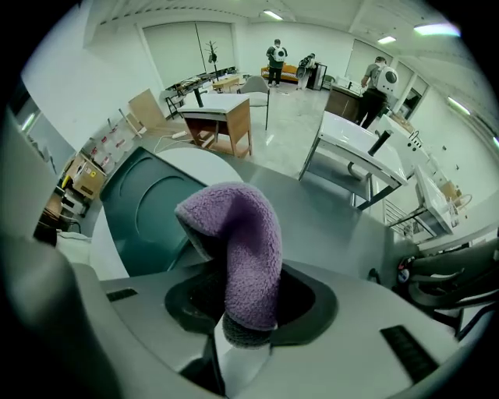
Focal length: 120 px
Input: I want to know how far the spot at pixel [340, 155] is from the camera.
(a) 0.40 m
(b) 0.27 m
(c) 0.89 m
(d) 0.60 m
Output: d
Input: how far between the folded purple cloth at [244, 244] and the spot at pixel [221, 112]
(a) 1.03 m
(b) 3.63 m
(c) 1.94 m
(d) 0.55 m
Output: a
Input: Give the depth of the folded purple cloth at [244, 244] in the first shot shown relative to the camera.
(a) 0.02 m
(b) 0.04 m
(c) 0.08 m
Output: c
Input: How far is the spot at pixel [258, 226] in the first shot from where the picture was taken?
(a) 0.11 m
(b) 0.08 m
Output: b
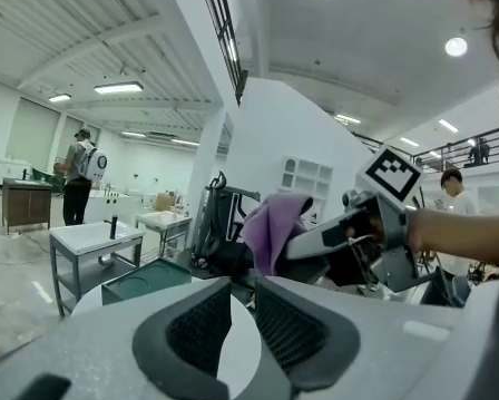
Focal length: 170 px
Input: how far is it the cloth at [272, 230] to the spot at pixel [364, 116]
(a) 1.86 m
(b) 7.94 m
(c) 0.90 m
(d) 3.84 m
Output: b
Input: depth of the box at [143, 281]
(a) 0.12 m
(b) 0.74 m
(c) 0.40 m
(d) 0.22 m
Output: c
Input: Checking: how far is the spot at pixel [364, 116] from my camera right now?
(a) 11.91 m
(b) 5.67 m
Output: b
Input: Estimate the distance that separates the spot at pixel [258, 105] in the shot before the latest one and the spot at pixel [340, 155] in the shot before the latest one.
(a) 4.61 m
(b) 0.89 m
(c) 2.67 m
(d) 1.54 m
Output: d
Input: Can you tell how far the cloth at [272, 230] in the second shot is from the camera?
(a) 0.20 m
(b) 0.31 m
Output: a
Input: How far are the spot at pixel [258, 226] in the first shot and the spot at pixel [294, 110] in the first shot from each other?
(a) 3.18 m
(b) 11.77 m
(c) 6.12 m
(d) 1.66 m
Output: a
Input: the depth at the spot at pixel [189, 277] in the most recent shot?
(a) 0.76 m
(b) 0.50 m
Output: b
